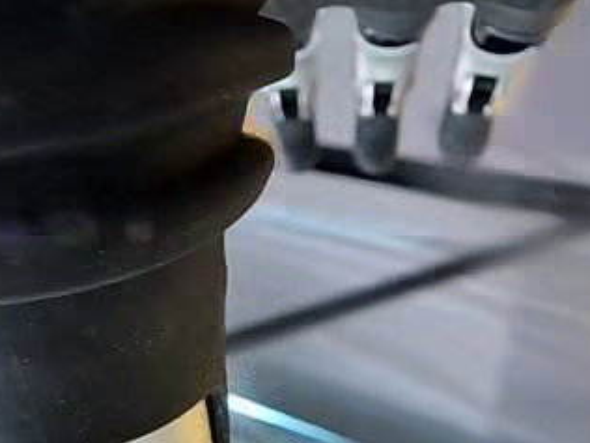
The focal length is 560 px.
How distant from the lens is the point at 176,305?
7.7cm

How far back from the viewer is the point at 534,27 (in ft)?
0.38

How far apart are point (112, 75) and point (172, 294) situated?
0.03 meters

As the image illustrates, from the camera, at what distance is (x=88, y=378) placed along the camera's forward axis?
2.89 inches

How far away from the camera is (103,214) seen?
0.203ft

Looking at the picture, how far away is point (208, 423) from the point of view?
9.0 centimetres

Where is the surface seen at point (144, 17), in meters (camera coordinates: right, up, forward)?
(-0.015, 0.020, 0.056)

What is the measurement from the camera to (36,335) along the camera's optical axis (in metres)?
0.07

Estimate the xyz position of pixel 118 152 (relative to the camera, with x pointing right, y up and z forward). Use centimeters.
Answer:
(-1.9, 0.8, 6.2)

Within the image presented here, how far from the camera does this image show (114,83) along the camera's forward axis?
0.06 meters

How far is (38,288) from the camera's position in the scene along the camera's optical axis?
62mm

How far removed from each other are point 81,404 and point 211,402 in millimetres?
22

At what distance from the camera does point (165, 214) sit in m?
0.07

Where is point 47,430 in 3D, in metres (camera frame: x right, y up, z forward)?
(-0.033, -0.028, 0.074)

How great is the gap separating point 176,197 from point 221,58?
0.02 meters
